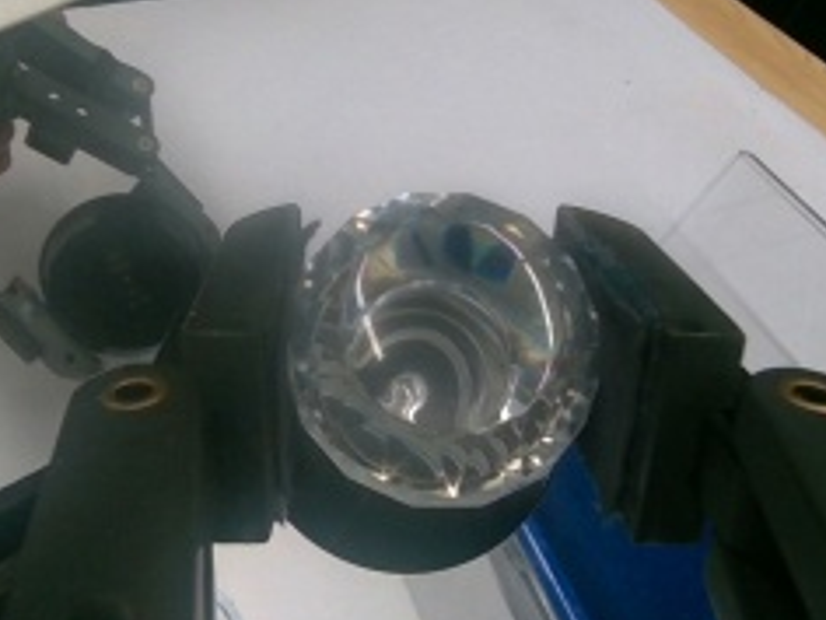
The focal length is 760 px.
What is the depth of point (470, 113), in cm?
42.7
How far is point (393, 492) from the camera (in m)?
0.080
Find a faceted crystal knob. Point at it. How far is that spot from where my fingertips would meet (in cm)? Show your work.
Where the fingertips would meet: at (426, 293), depth: about 11.2 cm
Faceted crystal knob: at (442, 338), depth: about 8.7 cm
Ahead = object depth - fingertip depth = 8.7 - 11.2 = -2.5 cm
Right of the fingertips: about 0.0 cm
Down from the fingertips: about 0.4 cm
Straight-line distance = sqrt(ahead^2 + right^2 + down^2) = sqrt((-2.5)^2 + 0.0^2 + 0.4^2) = 2.5 cm
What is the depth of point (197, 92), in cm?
42.0
